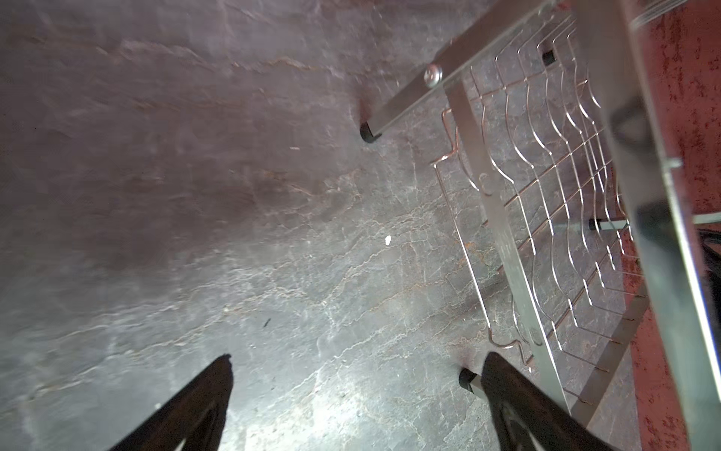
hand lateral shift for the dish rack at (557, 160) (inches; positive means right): 10.5
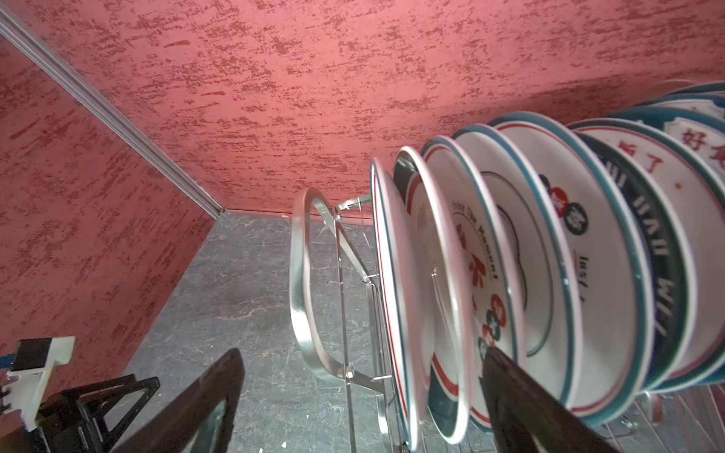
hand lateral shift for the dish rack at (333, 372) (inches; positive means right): -0.8
